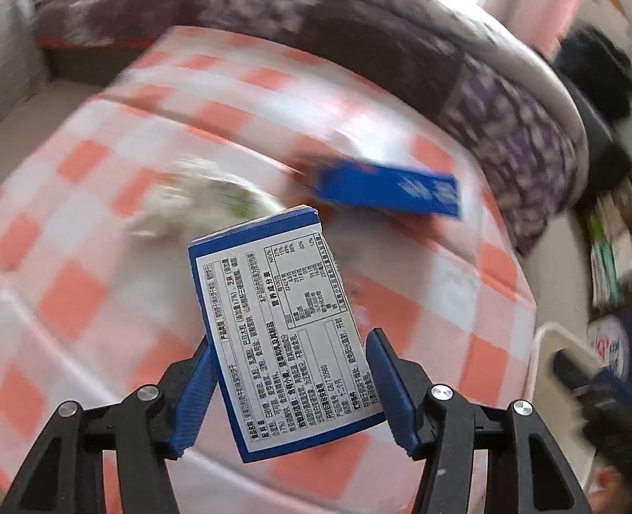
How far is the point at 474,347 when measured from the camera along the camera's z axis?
0.23m

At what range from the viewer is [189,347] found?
0.18 m

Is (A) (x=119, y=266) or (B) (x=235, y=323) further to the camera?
(A) (x=119, y=266)

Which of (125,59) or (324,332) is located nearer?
(324,332)

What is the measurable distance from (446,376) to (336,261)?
0.13 metres

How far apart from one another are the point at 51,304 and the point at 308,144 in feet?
0.93

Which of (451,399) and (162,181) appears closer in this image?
(451,399)

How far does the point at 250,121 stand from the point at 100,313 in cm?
23.3

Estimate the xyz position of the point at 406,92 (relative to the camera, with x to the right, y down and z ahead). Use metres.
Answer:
(0.141, -0.249, 0.380)

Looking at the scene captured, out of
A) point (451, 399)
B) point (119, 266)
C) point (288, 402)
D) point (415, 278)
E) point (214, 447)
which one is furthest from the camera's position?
point (415, 278)

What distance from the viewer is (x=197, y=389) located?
0.08 meters

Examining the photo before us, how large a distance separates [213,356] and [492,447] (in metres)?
0.10

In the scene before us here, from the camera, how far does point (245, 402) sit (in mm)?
91

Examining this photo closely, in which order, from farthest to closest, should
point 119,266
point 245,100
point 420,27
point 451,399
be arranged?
point 420,27, point 245,100, point 119,266, point 451,399

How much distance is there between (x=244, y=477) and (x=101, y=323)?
0.498ft

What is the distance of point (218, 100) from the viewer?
0.29 m

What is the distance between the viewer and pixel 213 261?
0.363ft

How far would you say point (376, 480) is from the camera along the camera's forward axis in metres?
0.16

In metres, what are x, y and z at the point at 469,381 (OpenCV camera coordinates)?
(0.134, 0.105, 0.211)

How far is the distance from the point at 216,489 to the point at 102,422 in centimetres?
13.8

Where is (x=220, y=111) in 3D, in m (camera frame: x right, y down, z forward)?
(-0.101, -0.159, 0.280)

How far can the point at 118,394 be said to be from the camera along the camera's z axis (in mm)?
154

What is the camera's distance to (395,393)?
0.08 meters
